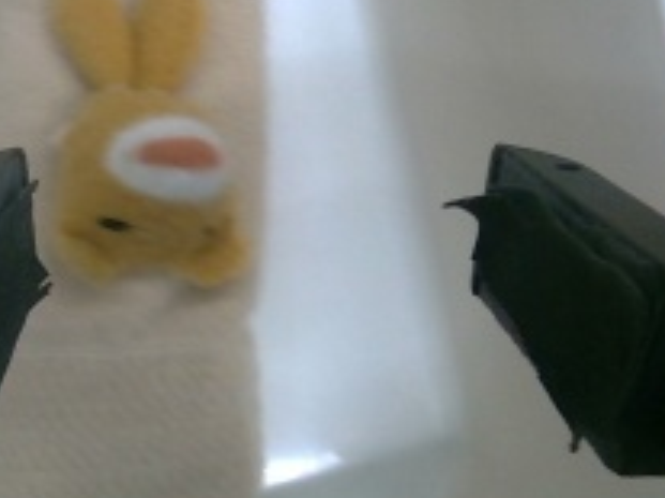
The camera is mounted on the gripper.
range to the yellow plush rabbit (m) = 0.138
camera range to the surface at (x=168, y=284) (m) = 0.154
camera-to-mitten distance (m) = Can't see any mitten
